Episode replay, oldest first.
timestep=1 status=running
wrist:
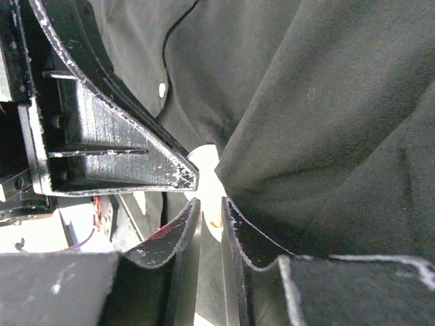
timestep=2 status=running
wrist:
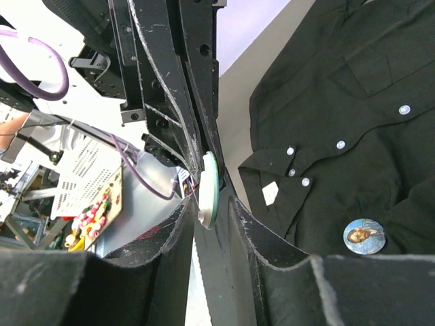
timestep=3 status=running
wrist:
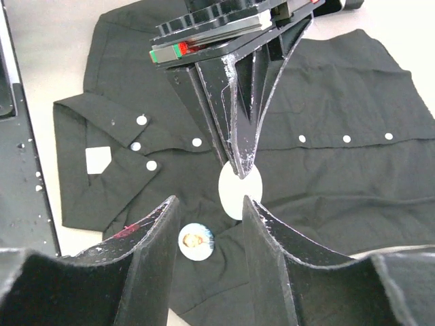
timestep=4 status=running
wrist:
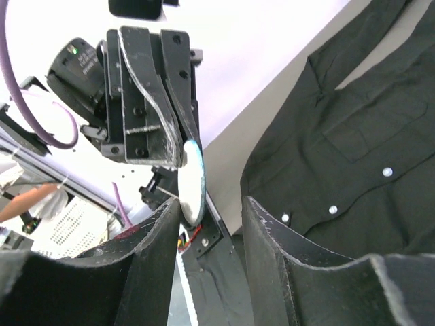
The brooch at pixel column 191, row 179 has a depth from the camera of 0.129 meters.
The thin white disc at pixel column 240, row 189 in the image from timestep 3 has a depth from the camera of 0.174 meters.
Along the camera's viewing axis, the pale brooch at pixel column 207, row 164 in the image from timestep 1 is 0.158 meters out.
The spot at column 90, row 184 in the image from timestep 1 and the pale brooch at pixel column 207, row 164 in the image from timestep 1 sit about 0.067 meters from each other.
